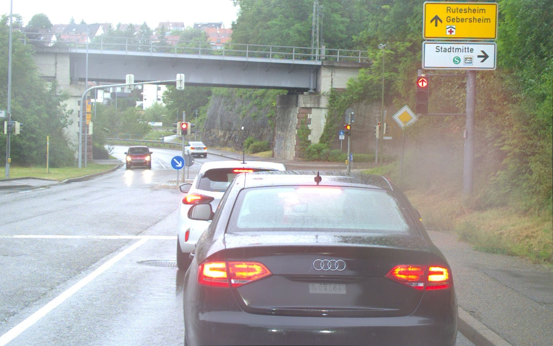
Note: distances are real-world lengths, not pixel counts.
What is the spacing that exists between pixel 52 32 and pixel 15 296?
67.8 meters

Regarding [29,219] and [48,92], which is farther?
[48,92]

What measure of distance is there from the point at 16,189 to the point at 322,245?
113ft

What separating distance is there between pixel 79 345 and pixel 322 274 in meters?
2.91

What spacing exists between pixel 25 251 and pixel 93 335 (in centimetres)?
699

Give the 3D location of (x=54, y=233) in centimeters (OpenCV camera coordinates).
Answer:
(-420, 121, 1880)

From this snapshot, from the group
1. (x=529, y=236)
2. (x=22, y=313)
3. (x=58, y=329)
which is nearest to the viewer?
(x=58, y=329)

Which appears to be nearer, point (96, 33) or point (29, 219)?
point (29, 219)

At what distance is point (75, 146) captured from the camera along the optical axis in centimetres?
6701

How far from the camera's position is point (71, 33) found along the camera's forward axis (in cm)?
7589

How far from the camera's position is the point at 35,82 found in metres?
66.6

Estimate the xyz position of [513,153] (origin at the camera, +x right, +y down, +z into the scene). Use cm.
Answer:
(516, -35, 2133)

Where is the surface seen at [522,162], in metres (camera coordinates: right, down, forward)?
(5.21, -0.14, 20.78)

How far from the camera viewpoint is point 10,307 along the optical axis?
9735 mm

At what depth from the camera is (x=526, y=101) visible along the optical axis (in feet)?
75.2

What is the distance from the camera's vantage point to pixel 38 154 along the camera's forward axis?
63.5 metres

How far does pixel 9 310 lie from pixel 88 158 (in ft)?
188

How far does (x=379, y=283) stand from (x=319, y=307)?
37cm

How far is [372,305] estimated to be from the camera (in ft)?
18.6

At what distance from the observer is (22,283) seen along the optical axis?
11396 mm

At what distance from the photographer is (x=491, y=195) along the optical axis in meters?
18.9

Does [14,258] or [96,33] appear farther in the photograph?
[96,33]

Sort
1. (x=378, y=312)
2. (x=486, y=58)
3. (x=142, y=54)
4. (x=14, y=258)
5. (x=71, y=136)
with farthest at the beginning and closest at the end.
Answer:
(x=142, y=54) → (x=71, y=136) → (x=486, y=58) → (x=14, y=258) → (x=378, y=312)
